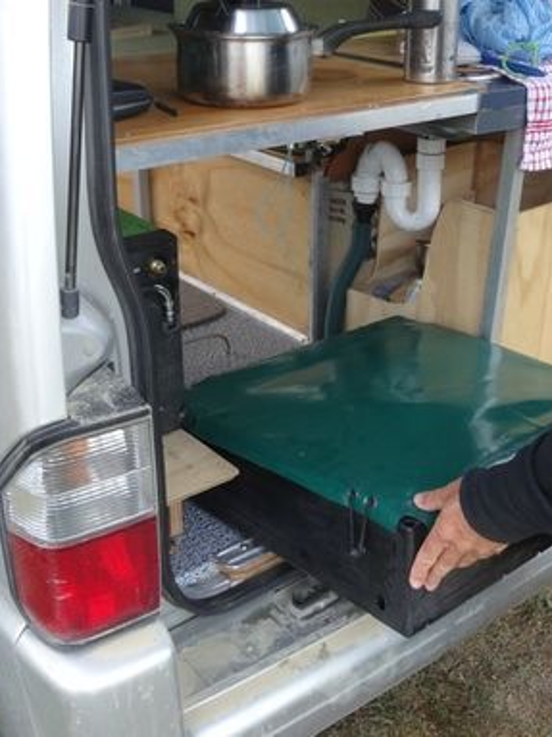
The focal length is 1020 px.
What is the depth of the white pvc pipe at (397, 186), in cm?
228.5
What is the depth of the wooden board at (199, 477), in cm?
170.7
